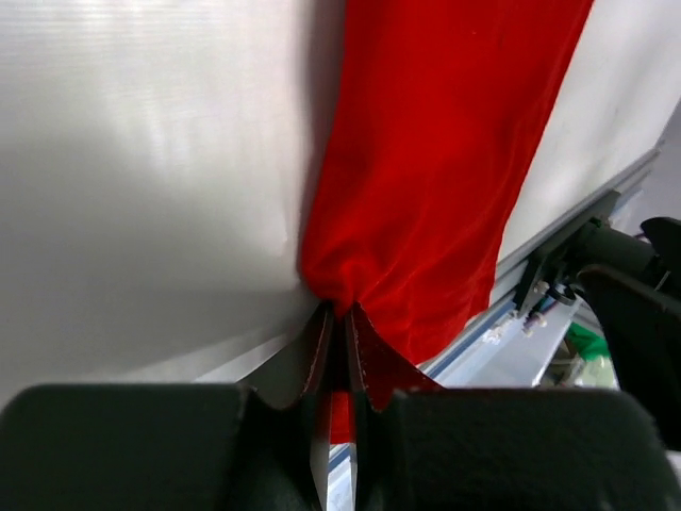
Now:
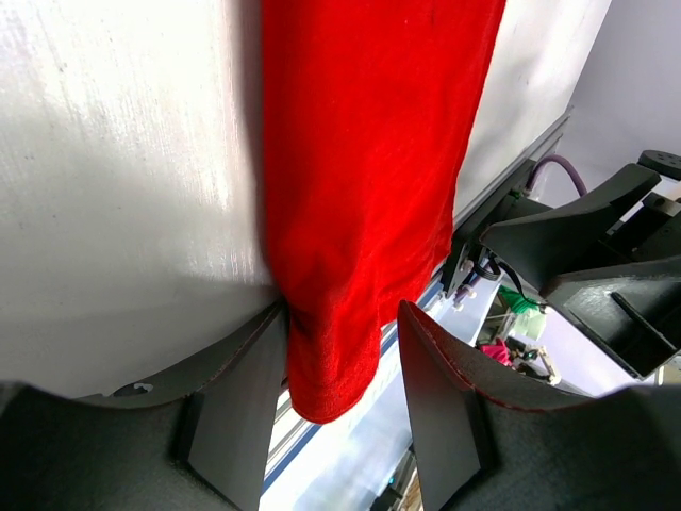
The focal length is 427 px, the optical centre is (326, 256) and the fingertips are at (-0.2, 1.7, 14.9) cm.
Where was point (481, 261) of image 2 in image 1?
[556, 285]
